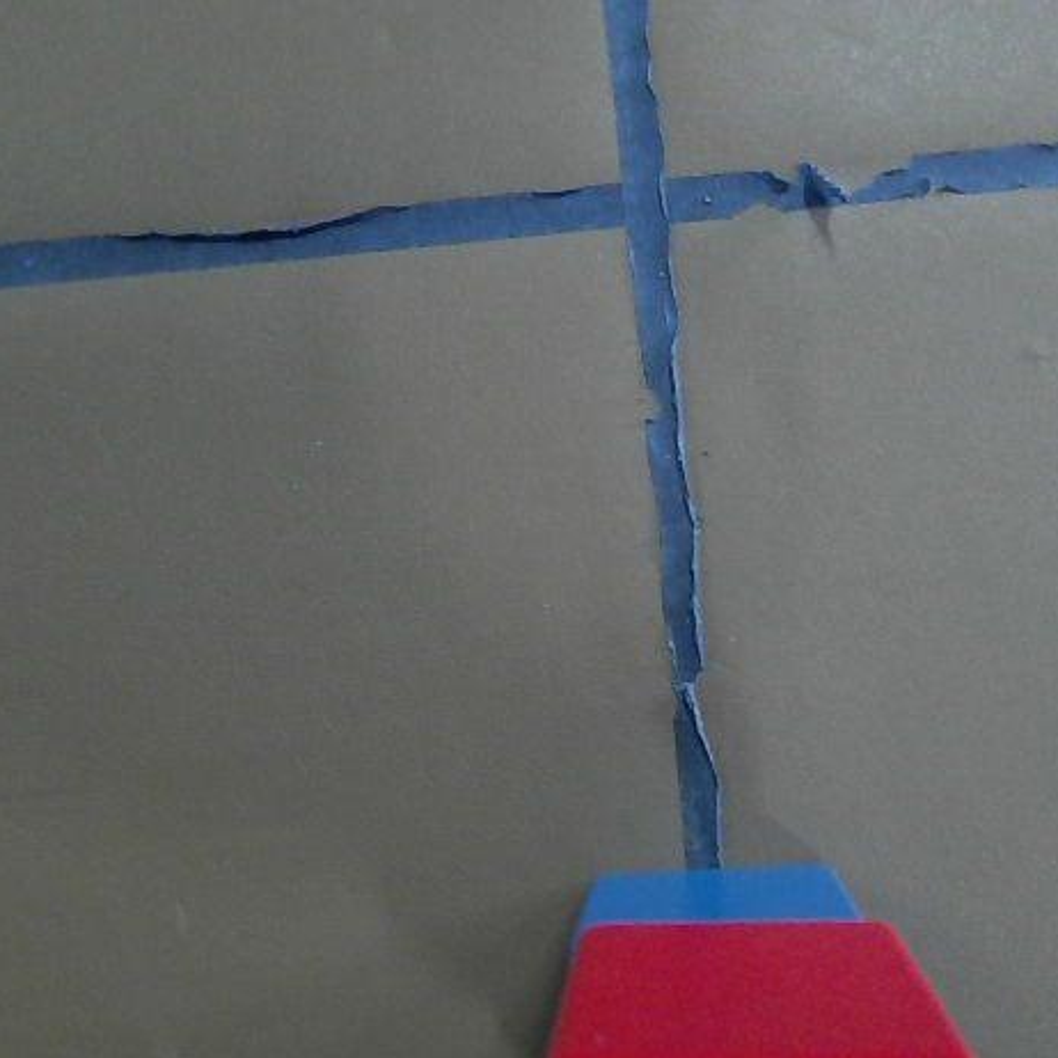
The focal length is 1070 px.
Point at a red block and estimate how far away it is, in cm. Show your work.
Location: (678, 1008)
Edge pixels: (562, 1009), (942, 1009)
Size in the image = 942 − 562 = 380 px
Real size ≈ 5.0 cm
Distance = focal length × real size ÷ size in the image = 1070 × 5.0 ÷ 380 = 14.1 cm
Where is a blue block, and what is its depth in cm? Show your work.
Location: (749, 894)
Edge pixels: (585, 907), (845, 890)
Size in the image = √((845 − 585)² + (907 − 890)²) = 261 px
Real size ≈ 4.9 cm
Distance = focal length × real size ÷ size in the image = 1070 × 4.9 ÷ 261 = 20.1 cm
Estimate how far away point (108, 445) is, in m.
0.23
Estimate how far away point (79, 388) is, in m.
0.23
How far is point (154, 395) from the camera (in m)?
0.23
